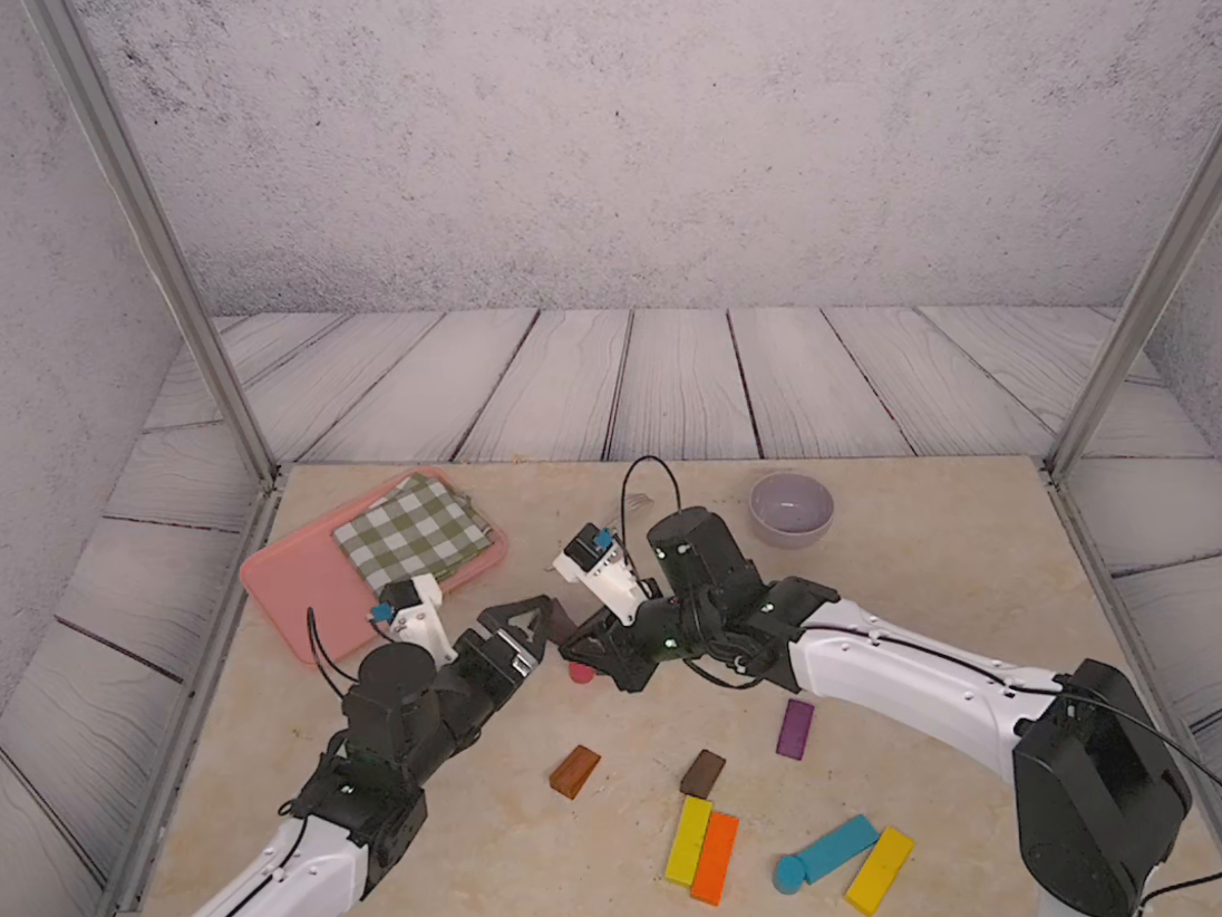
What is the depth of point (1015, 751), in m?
0.481
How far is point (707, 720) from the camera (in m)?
0.971
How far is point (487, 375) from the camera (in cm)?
115.6
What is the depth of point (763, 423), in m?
1.224
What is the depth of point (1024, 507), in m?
1.196
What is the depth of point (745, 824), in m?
0.893
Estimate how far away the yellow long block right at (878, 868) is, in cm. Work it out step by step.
Edge pixels: (858, 909), (899, 828)
Real size ~ 9.3 cm
Size in pixels = sqrt((899 - 858)**2 + (909 - 828)**2) = 91 px
Focal length ~ 840 px
Depth = focal length * real size / size in pixels = 840 * 9.3 / 91 = 85.8 cm
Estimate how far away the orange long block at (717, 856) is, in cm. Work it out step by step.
Edge pixels: (705, 900), (729, 813)
Real size ~ 9.0 cm
Size in pixels = sqrt((729 - 705)**2 + (900 - 813)**2) = 90 px
Depth = focal length * real size / size in pixels = 840 * 9.0 / 90 = 84.0 cm
